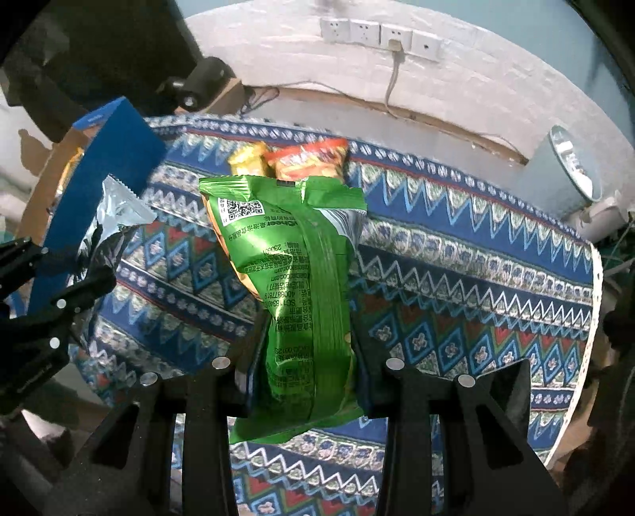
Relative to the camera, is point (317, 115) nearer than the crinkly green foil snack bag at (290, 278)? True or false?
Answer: False
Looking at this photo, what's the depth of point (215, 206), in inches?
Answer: 3.3
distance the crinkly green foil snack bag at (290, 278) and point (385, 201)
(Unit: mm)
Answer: 173
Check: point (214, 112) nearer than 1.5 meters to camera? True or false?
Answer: True
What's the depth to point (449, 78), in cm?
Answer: 47.2
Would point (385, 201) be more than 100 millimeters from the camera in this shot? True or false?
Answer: True
